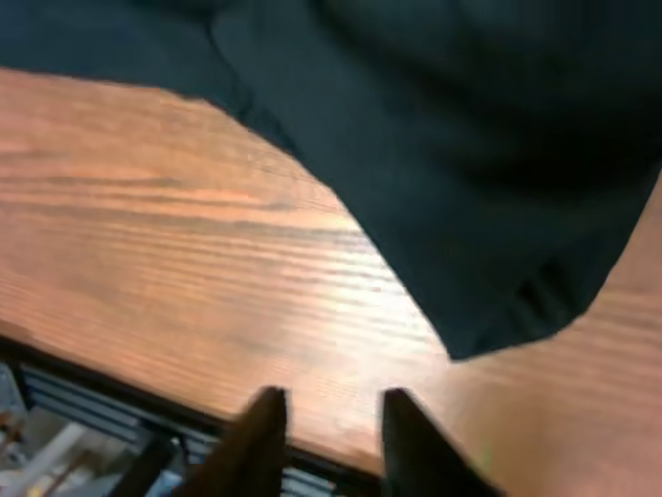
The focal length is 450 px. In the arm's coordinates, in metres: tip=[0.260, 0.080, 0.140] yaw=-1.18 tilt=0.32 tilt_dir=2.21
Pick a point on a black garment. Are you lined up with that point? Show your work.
Black garment: at (488, 118)
Going straight down, the gripper lands at: (424, 186)
Offset right in the picture ≈ 0.024 m
Offset up in the picture ≈ 0.031 m
Picture right, in the arm's axes = (cos(yaw), sin(yaw)) = (cos(-1.18), sin(-1.18)) = (0.381, -0.925)
Picture up, in the arm's axes = (-sin(yaw), cos(yaw)) = (0.925, 0.381)
Move = offset right × picture right + offset up × picture up = 0.024 × (0.381, -0.925) + 0.031 × (0.925, 0.381) = (0.038, -0.010) m
Goal = tip + move = (0.260, 0.080) + (0.038, -0.010) = (0.298, 0.070) m
Length of the move = √(0.038² + (-0.010)²) = 0.039 m
Lined up (within 0.02 m)? 0.039 ≥ 0.02, so no
